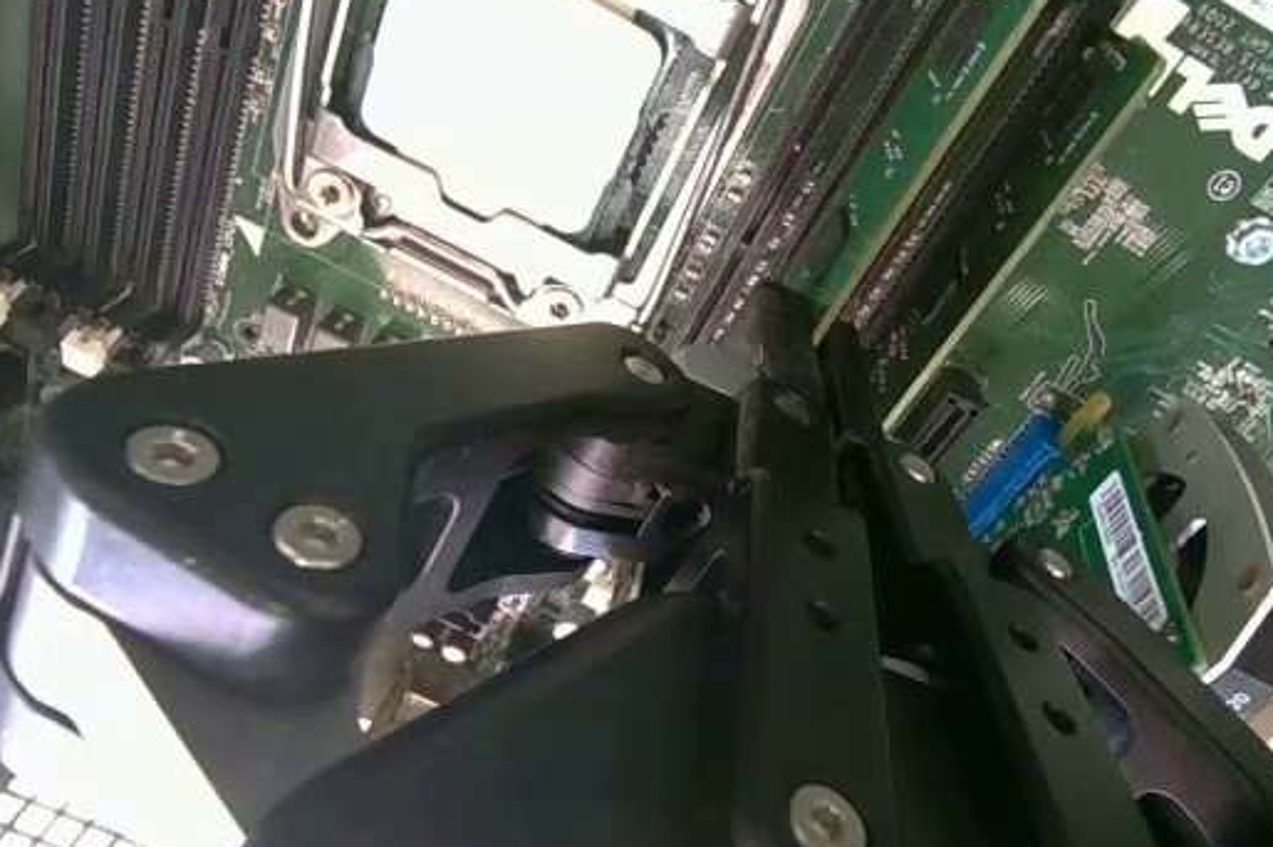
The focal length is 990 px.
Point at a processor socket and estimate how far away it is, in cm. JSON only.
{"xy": [568, 18], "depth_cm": 15.3}
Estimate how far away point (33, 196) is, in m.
0.19
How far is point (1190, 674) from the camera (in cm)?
11.1
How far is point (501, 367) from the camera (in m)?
0.10
